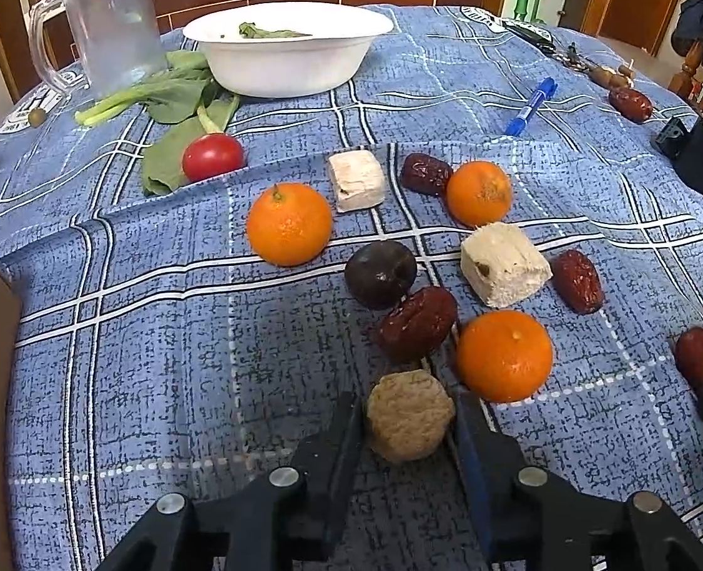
How far into the scene is the spot at (218,12), counting from the camera?
It's about 24.2cm away.

I want to know how far the spot at (544,118) is from the camera.
Roughly 24.0cm.

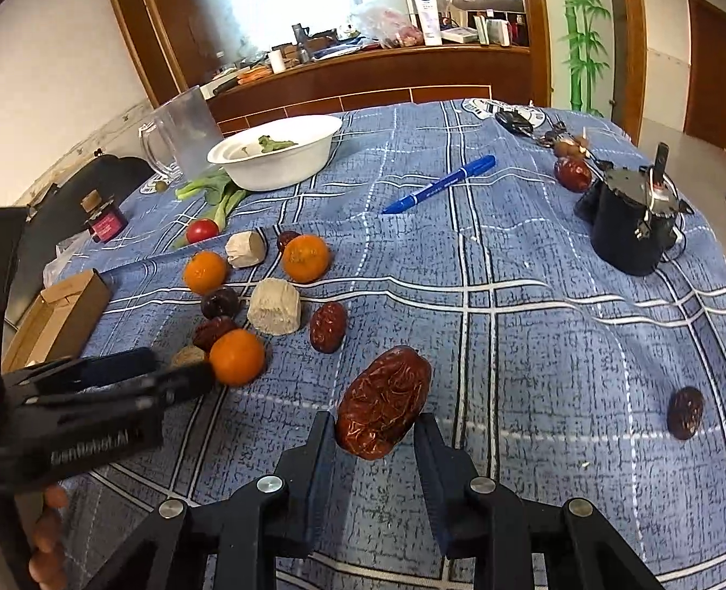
How far into the scene is the spot at (533,533), counting from the camera?
It's about 5.4cm away.

I want to know how far the spot at (460,79) is from the camera.
Roughly 66.6cm.

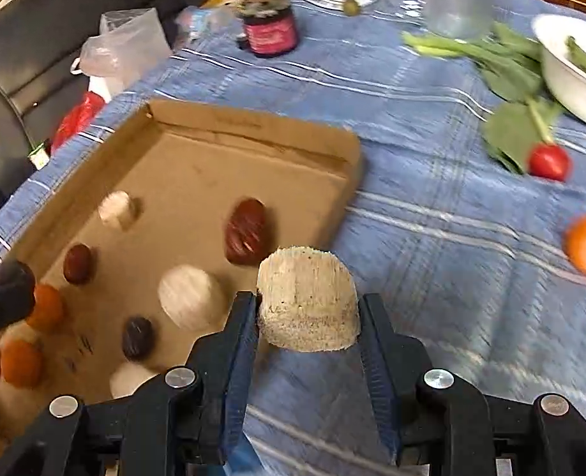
How far into the scene is the spot at (16,116), counting from the camera?
It's about 83.2cm away.

I want to know how far the spot at (542,238) is from the camera.
Roughly 21.1cm.

